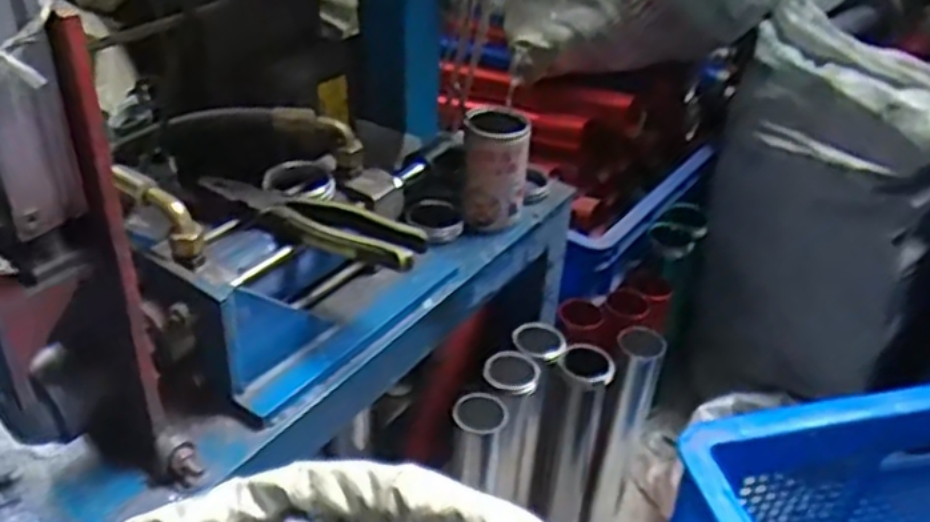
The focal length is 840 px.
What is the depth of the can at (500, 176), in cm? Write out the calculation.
Opposite edges: (496, 106), (492, 232)
Physical size: about 12.9 cm
Apparent size = sqrt((496 - 492)^2 + (232 - 106)^2) = 126 px
Distance = focal length * physical size / apparent size = 840 * 12.9 / 126 = 86.0 cm
